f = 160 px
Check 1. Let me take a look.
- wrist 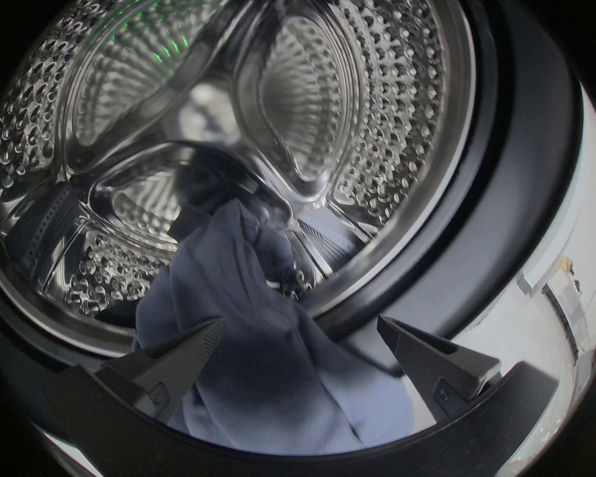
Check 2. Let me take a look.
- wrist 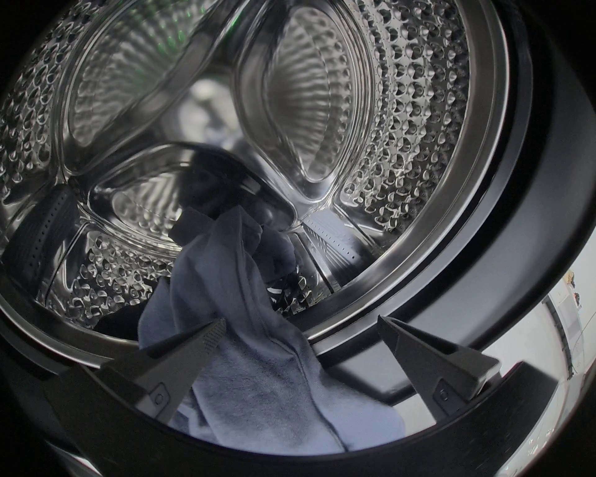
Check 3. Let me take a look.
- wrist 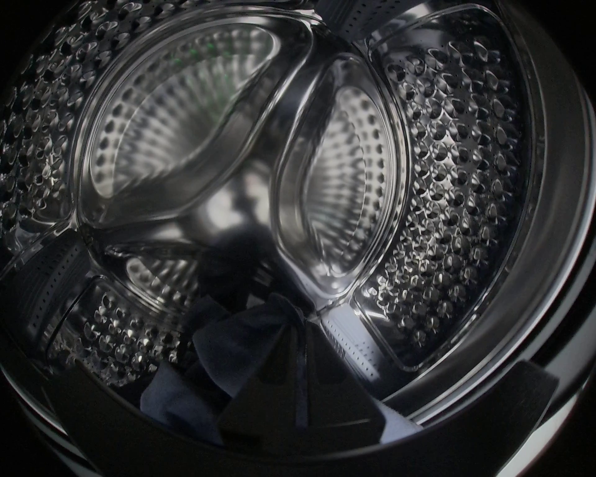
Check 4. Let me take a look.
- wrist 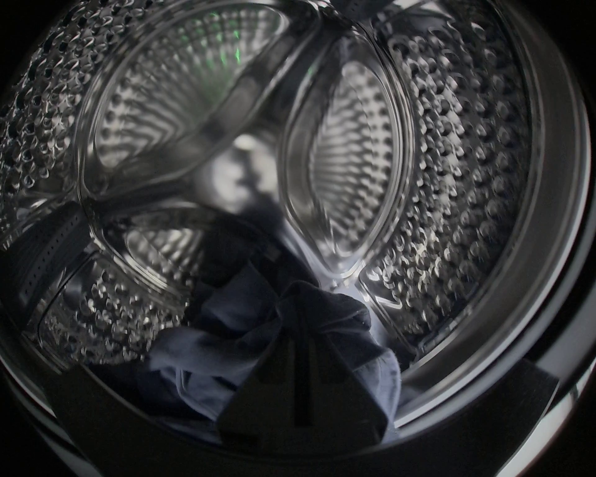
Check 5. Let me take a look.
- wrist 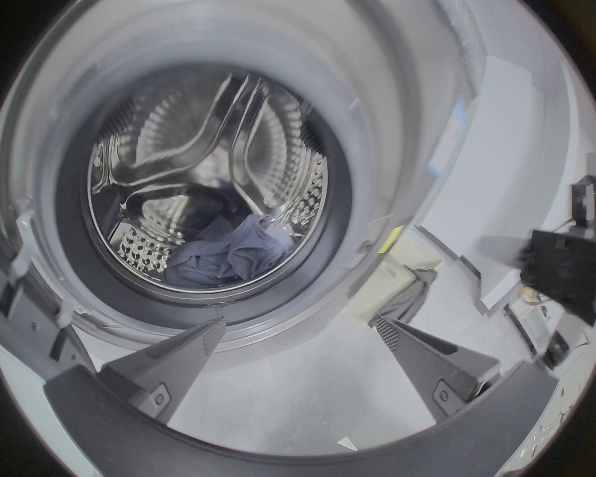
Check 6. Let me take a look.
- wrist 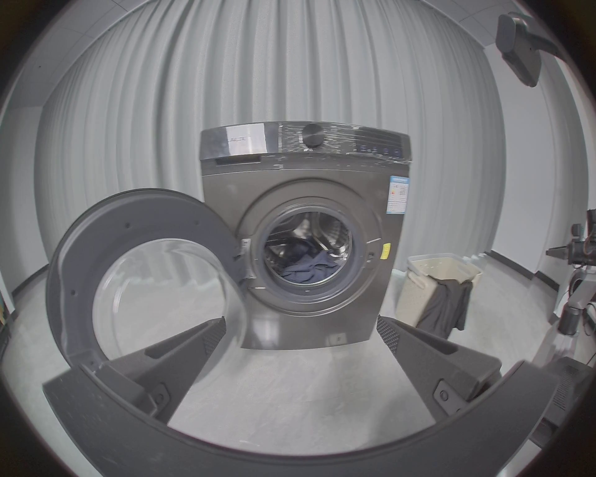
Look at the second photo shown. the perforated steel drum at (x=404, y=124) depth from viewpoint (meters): 0.170
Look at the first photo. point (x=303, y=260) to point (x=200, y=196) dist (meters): 0.214
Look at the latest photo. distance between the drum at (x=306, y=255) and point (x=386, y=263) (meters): 0.392
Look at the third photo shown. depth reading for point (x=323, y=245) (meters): 0.241
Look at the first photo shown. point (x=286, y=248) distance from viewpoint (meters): 0.278
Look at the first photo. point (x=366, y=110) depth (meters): 0.217
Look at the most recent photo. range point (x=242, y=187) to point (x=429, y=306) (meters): 0.805
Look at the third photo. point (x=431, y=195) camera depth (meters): 0.179
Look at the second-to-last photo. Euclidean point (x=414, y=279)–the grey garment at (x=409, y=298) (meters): 0.076
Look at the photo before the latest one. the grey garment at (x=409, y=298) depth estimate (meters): 0.431
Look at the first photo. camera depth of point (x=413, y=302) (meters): 0.094
